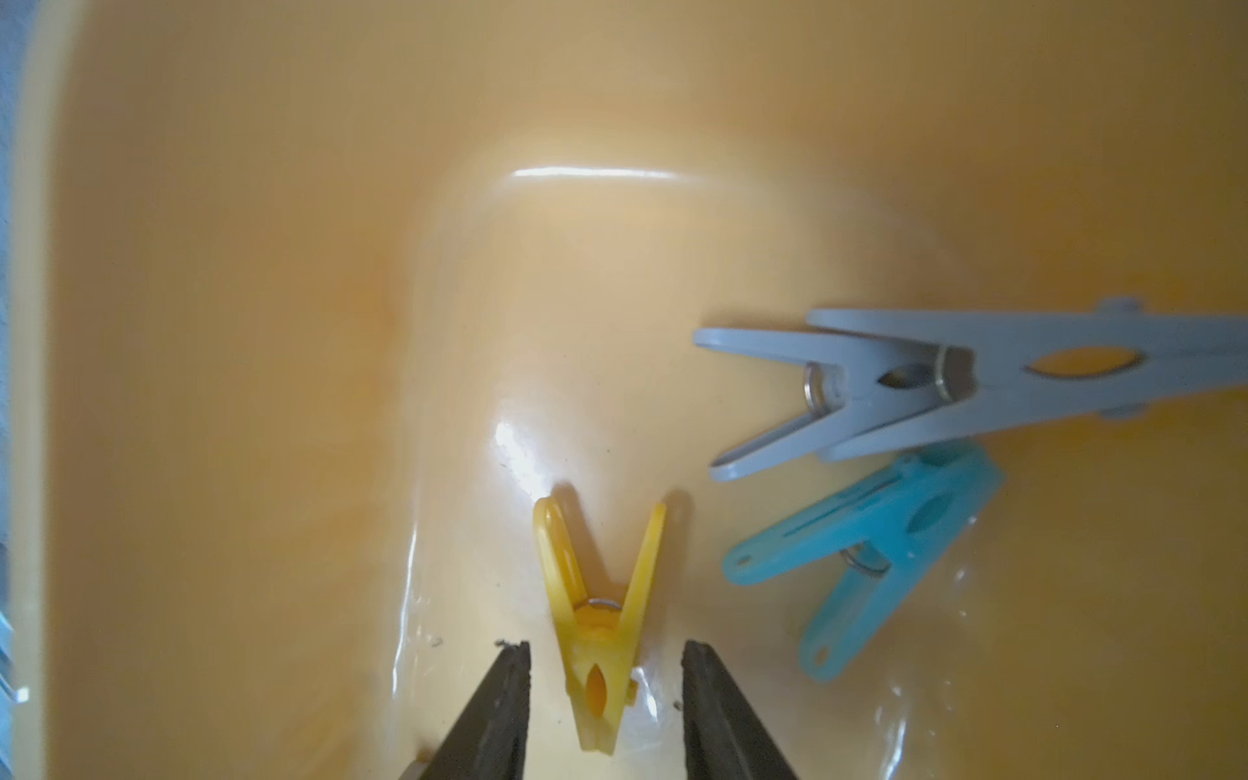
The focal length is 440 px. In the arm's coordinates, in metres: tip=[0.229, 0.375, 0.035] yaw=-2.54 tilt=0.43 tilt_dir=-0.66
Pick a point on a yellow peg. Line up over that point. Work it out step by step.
Yellow peg: at (593, 649)
Going straight down, the gripper lands at: (612, 646)
Error right in the image ≈ -0.004 m
Error up in the image ≈ -0.001 m
Image right, in the arm's axes = (cos(yaw), sin(yaw)) = (cos(-2.54), sin(-2.54)) = (-0.824, -0.566)
Image up, in the arm's axes = (-sin(yaw), cos(yaw)) = (0.566, -0.824)
Move = error right * image right + error up * image up = -0.004 * (-0.824, -0.566) + (-0.001) * (0.566, -0.824) = (0.003, 0.003) m
New position = tip + move = (0.229, 0.375) + (0.003, 0.003) = (0.232, 0.378) m
Distance to move = sqrt(0.003^2 + 0.003^2) = 0.004 m
Lined up already (within 0.02 m)? 0.004 < 0.02, so yes
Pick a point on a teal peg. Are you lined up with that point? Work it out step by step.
Teal peg: at (877, 546)
Going straight down, the gripper lands at: (612, 646)
Error right in the image ≈ 0.056 m
Error up in the image ≈ 0.025 m
Image right, in the arm's axes = (cos(yaw), sin(yaw)) = (cos(-2.54), sin(-2.54)) = (-0.824, -0.566)
Image up, in the arm's axes = (-sin(yaw), cos(yaw)) = (0.566, -0.824)
Move = error right * image right + error up * image up = 0.056 * (-0.824, -0.566) + 0.025 * (0.566, -0.824) = (-0.032, -0.052) m
New position = tip + move = (0.229, 0.375) + (-0.032, -0.052) = (0.197, 0.323) m
Distance to move = sqrt((-0.032)^2 + (-0.052)^2) = 0.061 m
Lined up (within 0.02 m)? 0.061 >= 0.02, so no
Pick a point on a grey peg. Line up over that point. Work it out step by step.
Grey peg: at (946, 379)
Going straight down, the gripper lands at: (612, 646)
Error right in the image ≈ 0.065 m
Error up in the image ≈ 0.057 m
Image right, in the arm's axes = (cos(yaw), sin(yaw)) = (cos(-2.54), sin(-2.54)) = (-0.824, -0.566)
Image up, in the arm's axes = (-sin(yaw), cos(yaw)) = (0.566, -0.824)
Move = error right * image right + error up * image up = 0.065 * (-0.824, -0.566) + 0.057 * (0.566, -0.824) = (-0.021, -0.084) m
New position = tip + move = (0.229, 0.375) + (-0.021, -0.084) = (0.208, 0.291) m
Distance to move = sqrt((-0.021)^2 + (-0.084)^2) = 0.087 m
Lined up already (within 0.02 m)? 0.087 >= 0.02, so no
